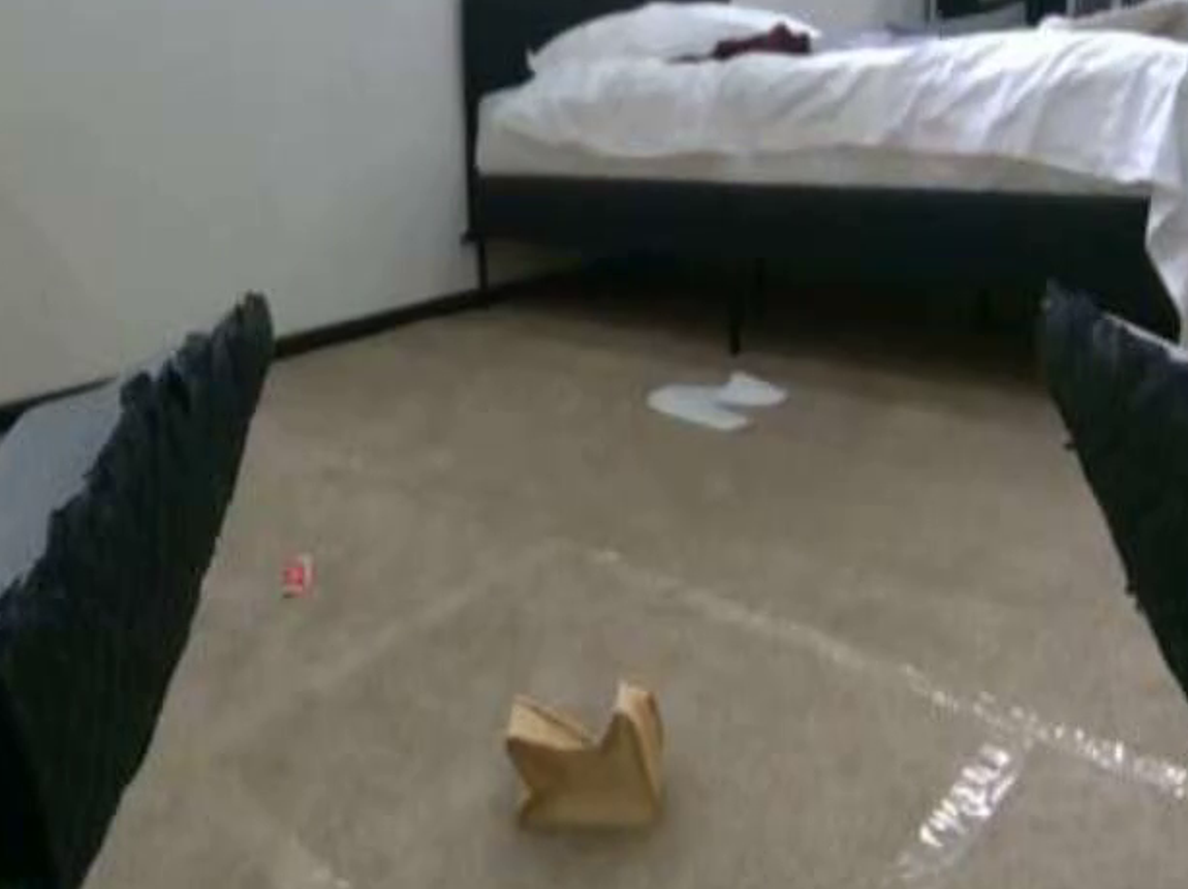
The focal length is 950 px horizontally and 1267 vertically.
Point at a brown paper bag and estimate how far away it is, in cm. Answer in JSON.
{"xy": [594, 762], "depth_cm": 86.0}
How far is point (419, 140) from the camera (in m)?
2.856
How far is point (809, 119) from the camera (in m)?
2.182
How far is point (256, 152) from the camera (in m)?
2.473
